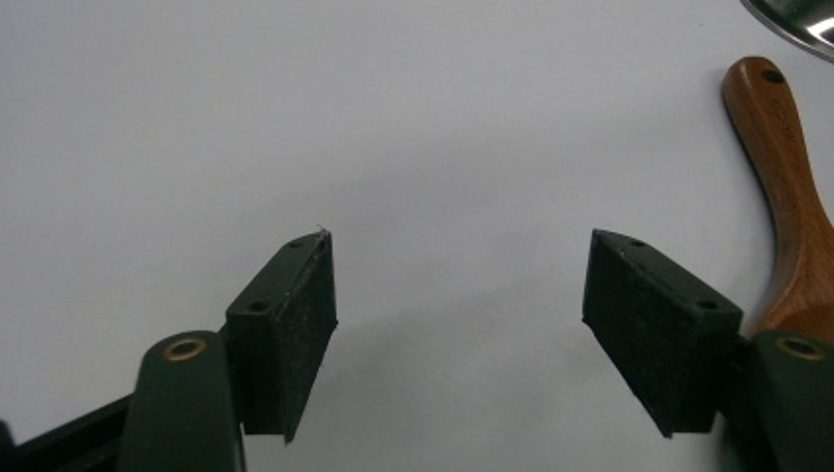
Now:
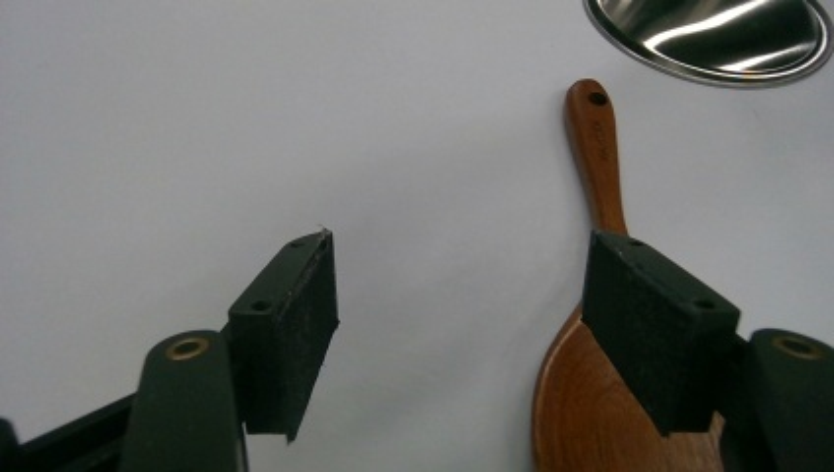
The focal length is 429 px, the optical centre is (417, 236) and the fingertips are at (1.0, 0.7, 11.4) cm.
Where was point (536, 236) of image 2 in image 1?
[703, 215]
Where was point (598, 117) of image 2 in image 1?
[777, 95]
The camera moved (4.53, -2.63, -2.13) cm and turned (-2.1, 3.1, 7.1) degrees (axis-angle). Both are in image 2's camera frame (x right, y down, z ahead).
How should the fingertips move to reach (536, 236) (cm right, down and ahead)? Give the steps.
In image 1: (703, 215)
Lens distortion: small
Without the rotation = (703, 215) rotated by (2.1, -3.1, -7.1) degrees = (666, 167)
Shift in x = 666 - 536 = 130 px
Pixels from centre = 666 - 417 = 249 px
Depth = (focal length * move right - pixels from centre * move ahead) / shift = (429 * 4.53 - 249 * (-2.13)) / 130 = (1943.37 - (-530.37)) / 130 = 2473.74 / 130 = 19.0 cm
Right of the camera = (x - centre x) * depth / focal length = (536 - 417) * 19.0 / 429 = 5.3 cm
Down from the camera = (y - centre y) * depth / focal length = (236 - 236) * 19.0 / 429 = 0.0 cm
Offset = (right, down, depth) - fingertips = (5.3, 0.0, 19.0) - (1.0, 0.7, 11.4) = (4.3, -0.7, 7.6) cm
If I closed now, would that point be between the fingertips? no
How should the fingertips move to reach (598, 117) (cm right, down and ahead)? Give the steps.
In image 1: (777, 95)
Lens distortion: small
Without the rotation = (777, 95) rotated by (2.1, -3.1, -7.1) degrees = (724, 43)
Shift in x = 724 - 598 = 126 px
Pixels from centre = 724 - 417 = 307 px
Depth = (focal length * move right - pixels from centre * move ahead) / shift = (429 * 4.53 - 307 * (-2.13)) / 126 = (1943.37 - (-653.91)) / 126 = 2597.28 / 126 = 20.6 cm
Right of the camera = (x - centre x) * depth / focal length = (598 - 417) * 20.6 / 429 = 8.7 cm
Down from the camera = (y - centre y) * depth / focal length = (117 - 236) * 20.6 / 429 = -5.7 cm
Offset = (right, down, depth) - fingertips = (8.7, -5.7, 20.6) - (1.0, 0.7, 11.4) = (7.7, -6.4, 9.2) cm
If I closed now, would that point be between the fingertips? no
